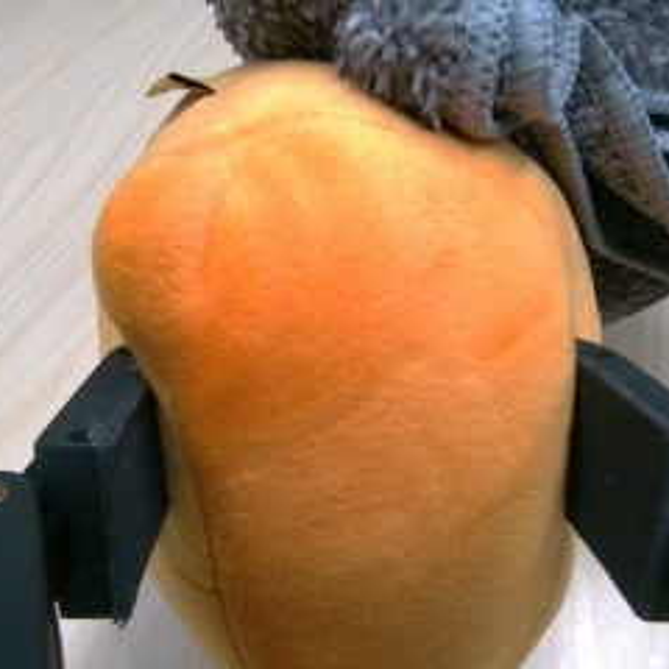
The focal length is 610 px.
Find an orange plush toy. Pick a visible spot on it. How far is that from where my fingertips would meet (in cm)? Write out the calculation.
Where the fingertips would meet: at (355, 375), depth ≈ 11.4 cm
Orange plush toy: at (341, 277), depth ≈ 7.2 cm
Ahead = object depth - fingertip depth = 7.2 - 11.4 = -4.2 cm
Right of the fingertips ≈ -0.5 cm
Down from the fingertips ≈ -1.4 cm
Total distance = sqrt(ahead^2 + right^2 + down^2) = sqrt((-4.2)^2 + (-0.5)^2 + (-1.4)^2) = 4.5 cm
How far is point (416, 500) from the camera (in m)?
0.072
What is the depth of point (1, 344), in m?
0.231
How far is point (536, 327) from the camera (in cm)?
7.8
